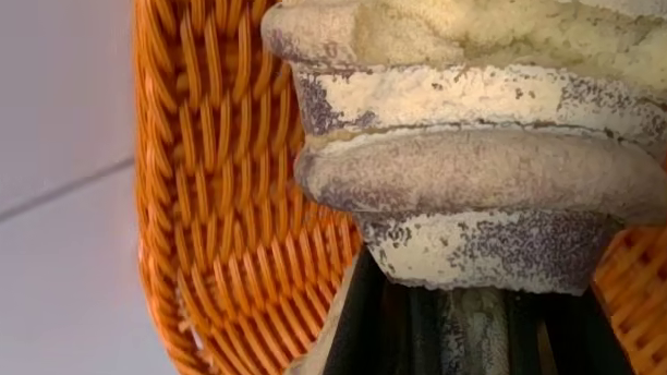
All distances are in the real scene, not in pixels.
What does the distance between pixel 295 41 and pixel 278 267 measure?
169 millimetres

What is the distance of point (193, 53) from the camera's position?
0.564 ft

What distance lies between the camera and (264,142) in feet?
0.666

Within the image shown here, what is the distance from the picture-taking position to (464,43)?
0.075m

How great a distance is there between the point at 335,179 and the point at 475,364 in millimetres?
29

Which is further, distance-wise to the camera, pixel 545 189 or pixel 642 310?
pixel 642 310

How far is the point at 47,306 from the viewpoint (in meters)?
0.236

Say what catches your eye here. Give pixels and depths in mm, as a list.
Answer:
- striped loaf (501, 47): 76 mm

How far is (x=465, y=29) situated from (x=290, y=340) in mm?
187

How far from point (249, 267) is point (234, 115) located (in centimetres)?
6.6

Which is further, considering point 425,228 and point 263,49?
point 263,49

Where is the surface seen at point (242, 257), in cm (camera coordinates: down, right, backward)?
(2.4, -3.0, -23.8)

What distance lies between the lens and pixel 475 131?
0.252 feet

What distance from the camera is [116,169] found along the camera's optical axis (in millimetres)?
211

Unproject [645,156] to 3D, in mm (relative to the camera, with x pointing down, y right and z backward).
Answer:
(-4, 37, -80)

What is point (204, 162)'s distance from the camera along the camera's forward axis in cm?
19.9

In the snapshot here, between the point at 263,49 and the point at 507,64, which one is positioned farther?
the point at 263,49

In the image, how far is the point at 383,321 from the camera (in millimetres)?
96
